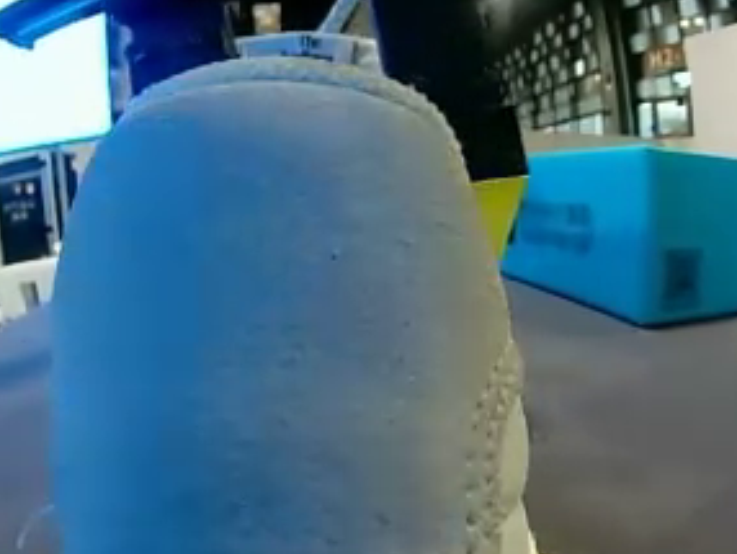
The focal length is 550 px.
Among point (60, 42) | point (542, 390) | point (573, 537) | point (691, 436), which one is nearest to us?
point (573, 537)

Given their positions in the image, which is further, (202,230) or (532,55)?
(532,55)

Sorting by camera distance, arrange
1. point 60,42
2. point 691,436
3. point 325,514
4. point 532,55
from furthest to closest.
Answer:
point 532,55, point 60,42, point 691,436, point 325,514

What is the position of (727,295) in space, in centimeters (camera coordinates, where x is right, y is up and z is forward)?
(32.0, -0.3, 40.7)

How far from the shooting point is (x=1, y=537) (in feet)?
0.52

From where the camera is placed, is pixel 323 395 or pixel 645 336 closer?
pixel 323 395

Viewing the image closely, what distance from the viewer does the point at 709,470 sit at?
0.18 metres

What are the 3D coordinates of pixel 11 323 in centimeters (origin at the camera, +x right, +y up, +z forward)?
(-46.5, -4.7, 59.9)

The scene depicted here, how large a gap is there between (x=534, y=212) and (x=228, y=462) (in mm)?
549

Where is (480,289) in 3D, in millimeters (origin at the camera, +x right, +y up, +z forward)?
(13, -1, 64)

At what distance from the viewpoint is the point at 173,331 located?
54 mm

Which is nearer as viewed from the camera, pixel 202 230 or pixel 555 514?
pixel 202 230

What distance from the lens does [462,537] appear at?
0.05 meters

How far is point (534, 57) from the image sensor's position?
6.23m

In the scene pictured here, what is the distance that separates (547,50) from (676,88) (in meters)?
1.71

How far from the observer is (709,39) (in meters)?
4.48

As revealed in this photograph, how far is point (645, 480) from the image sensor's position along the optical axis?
0.612ft

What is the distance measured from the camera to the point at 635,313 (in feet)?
1.32

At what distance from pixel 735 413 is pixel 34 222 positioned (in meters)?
4.80

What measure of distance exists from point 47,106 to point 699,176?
1.89 meters

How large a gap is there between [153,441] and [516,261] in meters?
0.59

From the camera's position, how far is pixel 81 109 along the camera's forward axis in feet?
5.43

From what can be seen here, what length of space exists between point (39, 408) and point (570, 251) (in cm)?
46.5
